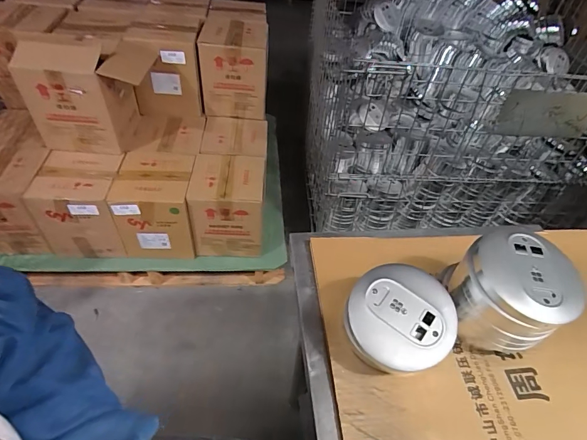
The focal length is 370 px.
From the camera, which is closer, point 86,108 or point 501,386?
point 501,386

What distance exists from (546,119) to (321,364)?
973mm

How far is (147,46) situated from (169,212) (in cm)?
50.2

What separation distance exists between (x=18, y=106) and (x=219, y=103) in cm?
64.5

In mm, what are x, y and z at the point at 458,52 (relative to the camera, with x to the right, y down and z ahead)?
(678, -691, 1496)

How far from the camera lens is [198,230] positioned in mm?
1184

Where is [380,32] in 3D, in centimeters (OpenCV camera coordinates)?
(35.7, -76.5, 149.4)

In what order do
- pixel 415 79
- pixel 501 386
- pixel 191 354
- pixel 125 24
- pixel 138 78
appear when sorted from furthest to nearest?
pixel 415 79 > pixel 125 24 > pixel 191 354 > pixel 138 78 > pixel 501 386

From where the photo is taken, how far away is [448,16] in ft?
5.19

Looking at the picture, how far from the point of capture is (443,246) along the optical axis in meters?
0.61

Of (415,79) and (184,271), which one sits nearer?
(184,271)

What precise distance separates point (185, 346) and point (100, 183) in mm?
549

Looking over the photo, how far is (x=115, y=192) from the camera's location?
1082 millimetres

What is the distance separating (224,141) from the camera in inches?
50.88

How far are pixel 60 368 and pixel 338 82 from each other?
4.471ft

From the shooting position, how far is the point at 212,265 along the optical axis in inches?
49.71

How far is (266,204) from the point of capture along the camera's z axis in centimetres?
141.3

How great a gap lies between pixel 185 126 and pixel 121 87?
0.22m

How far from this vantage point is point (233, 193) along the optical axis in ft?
3.65

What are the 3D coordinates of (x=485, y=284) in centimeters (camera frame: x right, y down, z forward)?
(23.9, 8.0, 44.9)

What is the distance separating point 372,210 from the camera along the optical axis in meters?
1.26

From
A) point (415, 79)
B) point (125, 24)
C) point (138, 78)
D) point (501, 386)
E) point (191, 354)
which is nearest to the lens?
point (501, 386)

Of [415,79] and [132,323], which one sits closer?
[132,323]
